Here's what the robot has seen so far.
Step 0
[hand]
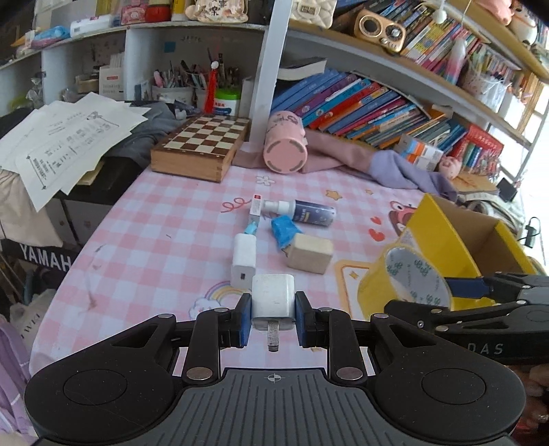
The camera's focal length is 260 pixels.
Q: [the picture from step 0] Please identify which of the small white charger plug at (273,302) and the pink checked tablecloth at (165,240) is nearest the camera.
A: The small white charger plug.
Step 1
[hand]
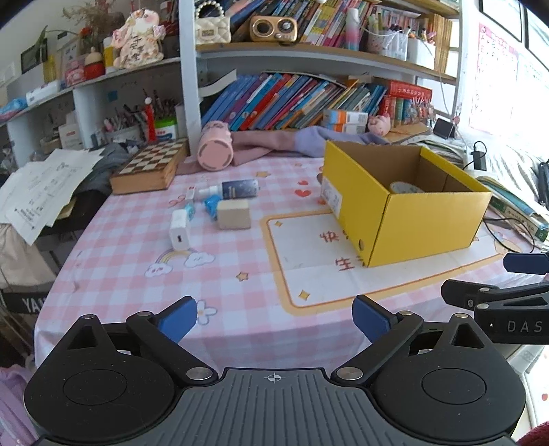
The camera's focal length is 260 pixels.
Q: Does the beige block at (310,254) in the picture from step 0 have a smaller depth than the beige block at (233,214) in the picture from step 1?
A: Yep.
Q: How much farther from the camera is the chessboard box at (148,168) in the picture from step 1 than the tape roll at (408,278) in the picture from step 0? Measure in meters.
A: 0.288 meters.
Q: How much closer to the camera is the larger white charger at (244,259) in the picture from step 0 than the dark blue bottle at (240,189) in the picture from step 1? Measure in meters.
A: 0.201 meters.
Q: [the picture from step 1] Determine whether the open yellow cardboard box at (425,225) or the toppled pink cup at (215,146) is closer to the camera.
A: The open yellow cardboard box.
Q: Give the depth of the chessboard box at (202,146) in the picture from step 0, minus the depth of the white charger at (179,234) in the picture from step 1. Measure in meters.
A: 0.102 meters.
